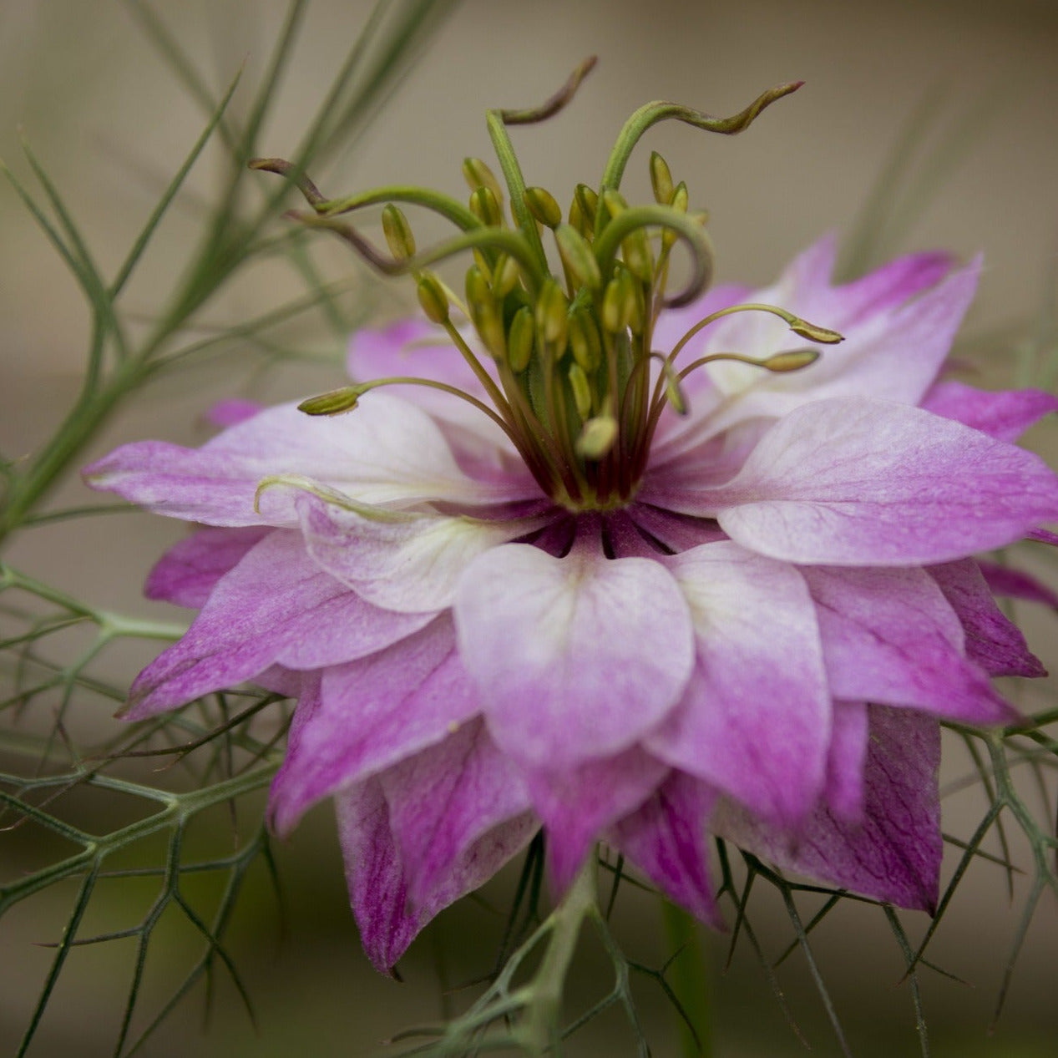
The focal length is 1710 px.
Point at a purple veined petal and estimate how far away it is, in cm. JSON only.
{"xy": [297, 450], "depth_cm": 8.0}
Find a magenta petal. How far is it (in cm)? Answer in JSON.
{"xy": [268, 627], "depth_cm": 6.9}
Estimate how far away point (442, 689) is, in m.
0.064
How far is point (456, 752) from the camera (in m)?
0.065
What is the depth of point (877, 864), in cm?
6.6
